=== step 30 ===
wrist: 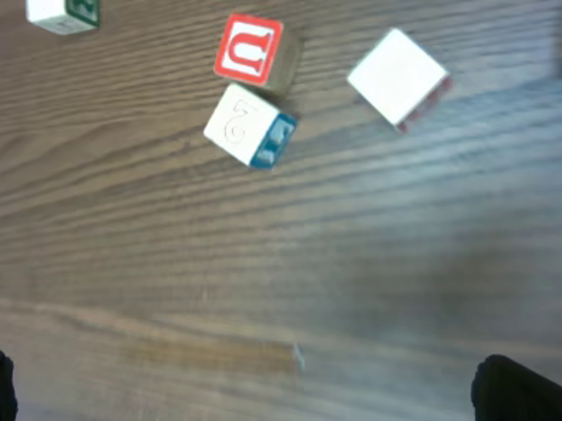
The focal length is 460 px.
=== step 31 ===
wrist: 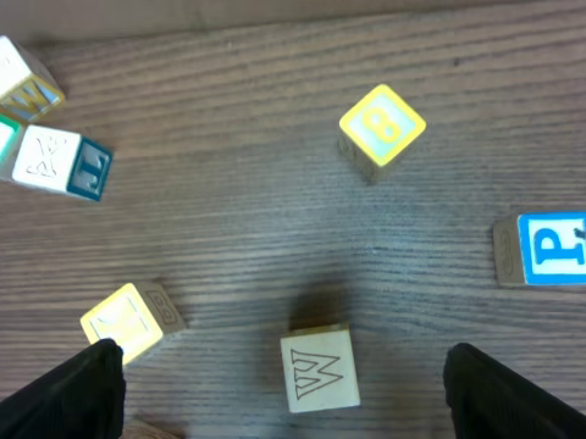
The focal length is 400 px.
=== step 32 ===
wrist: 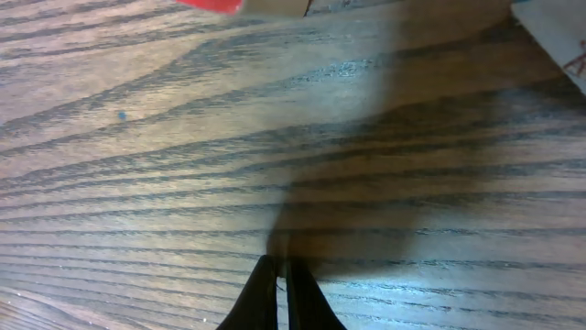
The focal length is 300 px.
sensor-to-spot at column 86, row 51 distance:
8.8 cm
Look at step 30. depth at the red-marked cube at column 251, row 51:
21.7 cm
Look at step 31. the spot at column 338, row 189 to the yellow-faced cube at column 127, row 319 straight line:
11.7 cm
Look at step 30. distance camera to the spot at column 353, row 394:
23.5 cm
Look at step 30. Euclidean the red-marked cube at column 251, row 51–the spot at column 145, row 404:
21.8 cm
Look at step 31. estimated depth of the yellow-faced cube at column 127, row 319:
17.5 cm
